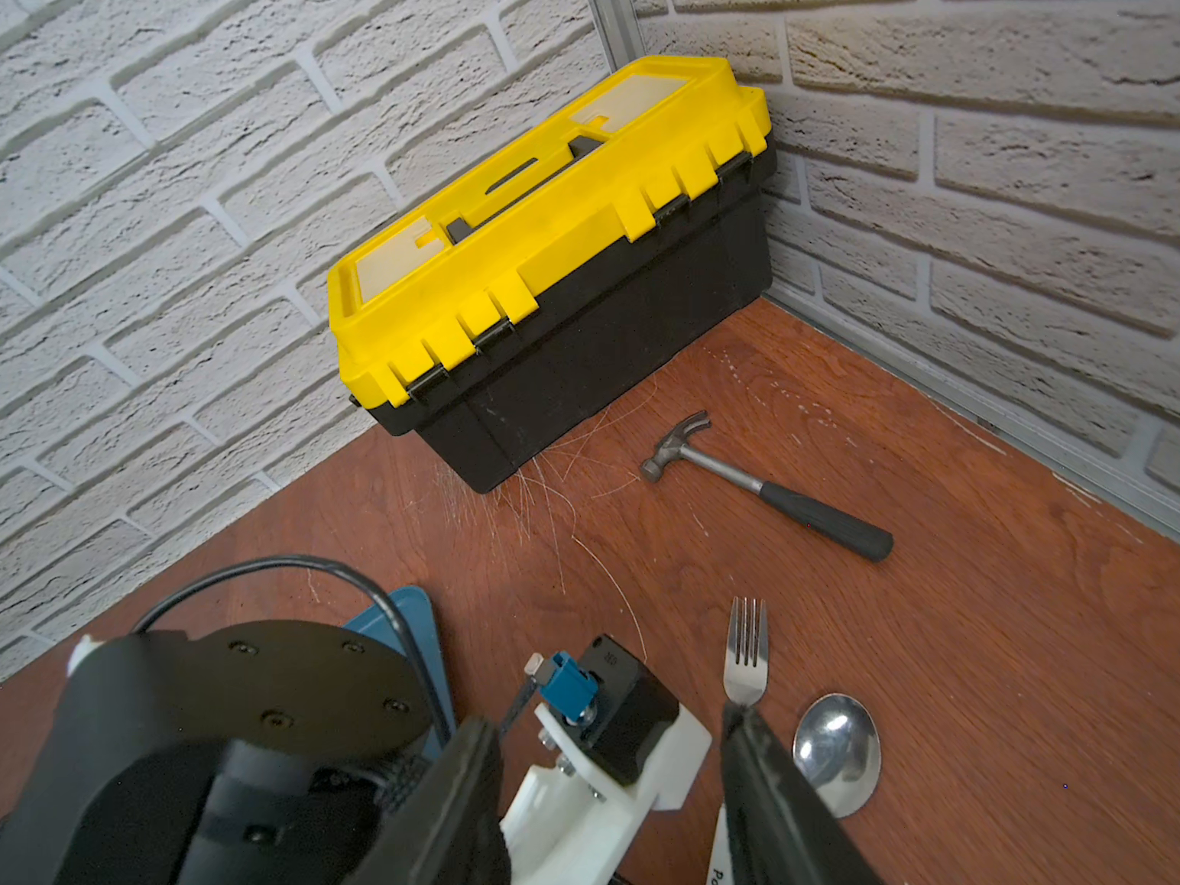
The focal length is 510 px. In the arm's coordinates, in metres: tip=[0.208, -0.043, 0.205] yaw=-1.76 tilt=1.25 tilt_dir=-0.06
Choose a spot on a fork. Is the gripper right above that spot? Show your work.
Fork: pixel (743, 676)
Where the gripper would land: (780, 884)
Gap right in the image ~ -0.001 m
Gap up in the image ~ 0.082 m
Image right, in the arm's axes = (cos(yaw), sin(yaw)) = (cos(-1.76), sin(-1.76)) = (-0.188, -0.982)
Image up, in the arm's axes = (-sin(yaw), cos(yaw)) = (0.982, -0.188)
Move = gap right * image right + gap up * image up = -0.001 * (-0.188, -0.982) + 0.082 * (0.982, -0.188) = (0.081, -0.014) m
Goal = tip + move = (0.208, -0.043) + (0.081, -0.014) = (0.289, -0.057) m
Length of the move = sqrt(0.081**2 + (-0.014)**2) = 0.082 m
Lined up (within 0.02 m)? 0.082 >= 0.02, so no
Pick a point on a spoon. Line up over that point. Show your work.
Spoon: pixel (835, 743)
Where the gripper would land: (780, 884)
Gap right in the image ~ 0.036 m
Gap up in the image ~ 0.049 m
Image right, in the arm's axes = (cos(yaw), sin(yaw)) = (cos(-1.76), sin(-1.76)) = (-0.188, -0.982)
Image up, in the arm's axes = (-sin(yaw), cos(yaw)) = (0.982, -0.188)
Move = gap right * image right + gap up * image up = 0.036 * (-0.188, -0.982) + 0.049 * (0.982, -0.188) = (0.041, -0.045) m
Goal = tip + move = (0.208, -0.043) + (0.041, -0.045) = (0.249, -0.088) m
Length of the move = sqrt(0.041**2 + (-0.045)**2) = 0.061 m
Lined up to begin with (within 0.02 m)? 0.061 >= 0.02, so no
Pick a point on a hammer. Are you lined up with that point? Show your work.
Hammer: pixel (866, 539)
Where the gripper would land: (780, 884)
Gap right in the image ~ 0.079 m
Gap up in the image ~ 0.139 m
Image right, in the arm's axes = (cos(yaw), sin(yaw)) = (cos(-1.76), sin(-1.76)) = (-0.188, -0.982)
Image up, in the arm's axes = (-sin(yaw), cos(yaw)) = (0.982, -0.188)
Move = gap right * image right + gap up * image up = 0.079 * (-0.188, -0.982) + 0.139 * (0.982, -0.188) = (0.122, -0.104) m
Goal = tip + move = (0.208, -0.043) + (0.122, -0.104) = (0.330, -0.147) m
Length of the move = sqrt(0.122**2 + (-0.104)**2) = 0.160 m
Lined up (within 0.02 m)? 0.160 >= 0.02, so no
